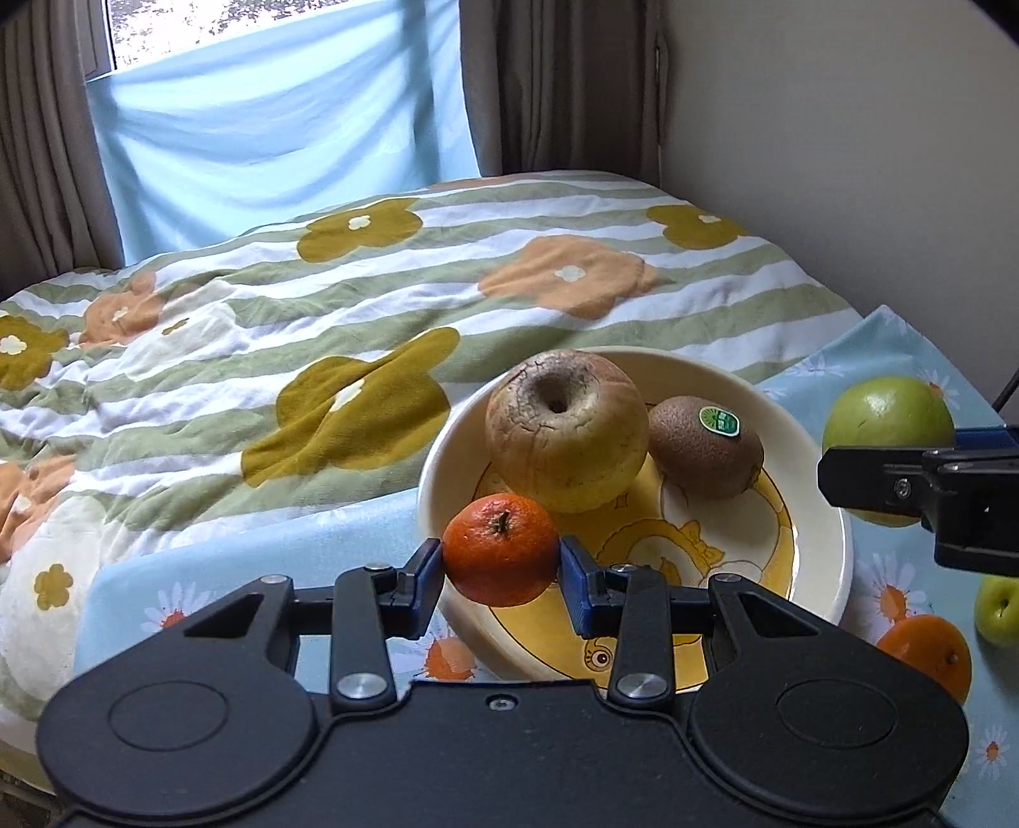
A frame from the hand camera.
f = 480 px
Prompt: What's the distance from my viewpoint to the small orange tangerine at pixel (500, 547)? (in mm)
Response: 137 mm

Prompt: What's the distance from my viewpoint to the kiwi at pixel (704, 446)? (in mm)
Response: 208 mm

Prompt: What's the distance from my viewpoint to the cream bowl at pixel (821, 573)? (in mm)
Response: 173 mm

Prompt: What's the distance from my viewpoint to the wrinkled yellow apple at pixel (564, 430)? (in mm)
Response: 185 mm

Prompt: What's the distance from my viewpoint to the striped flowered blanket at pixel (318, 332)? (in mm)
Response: 680 mm

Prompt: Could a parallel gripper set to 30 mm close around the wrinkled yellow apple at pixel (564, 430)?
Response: no

